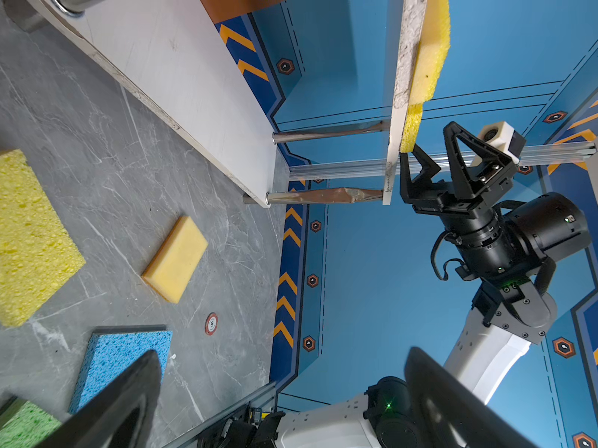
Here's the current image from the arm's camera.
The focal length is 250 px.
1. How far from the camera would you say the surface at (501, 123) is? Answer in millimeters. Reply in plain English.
Its depth is about 342 millimeters.
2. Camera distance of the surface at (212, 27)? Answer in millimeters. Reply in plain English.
I'd estimate 399 millimeters.
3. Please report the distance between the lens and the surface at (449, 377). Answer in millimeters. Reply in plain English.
I'd say 79 millimeters.
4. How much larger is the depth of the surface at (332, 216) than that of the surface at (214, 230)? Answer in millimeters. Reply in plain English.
It's 468 millimeters farther away.
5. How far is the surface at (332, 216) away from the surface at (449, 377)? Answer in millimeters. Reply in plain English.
About 909 millimeters, straight-line.
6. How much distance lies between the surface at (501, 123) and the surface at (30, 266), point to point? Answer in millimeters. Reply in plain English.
542 millimeters or so.
